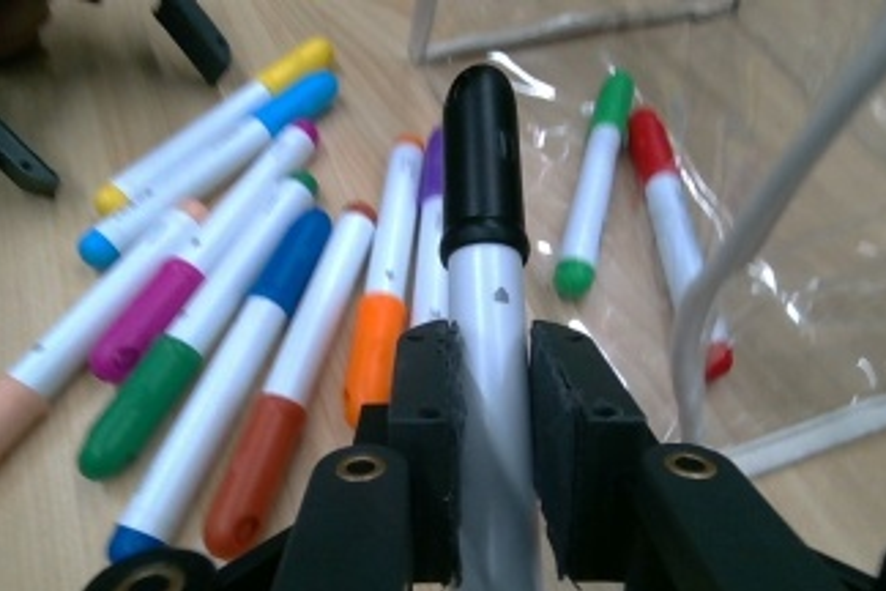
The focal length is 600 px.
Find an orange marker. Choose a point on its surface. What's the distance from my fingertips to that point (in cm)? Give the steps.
Where the fingertips would meet: pixel (489, 363), depth: about 11.2 cm
Orange marker: pixel (239, 507), depth: about 16.7 cm
Ahead = object depth - fingertip depth = 16.7 - 11.2 = 5.5 cm
Right of the fingertips: about -6.6 cm
Down from the fingertips: about 4.4 cm
Straight-line distance = sqrt(ahead^2 + right^2 + down^2) = sqrt(5.5^2 + (-6.6)^2 + 4.4^2) = 9.7 cm
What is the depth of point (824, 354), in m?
0.217
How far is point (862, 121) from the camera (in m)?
0.294
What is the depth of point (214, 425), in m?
0.182
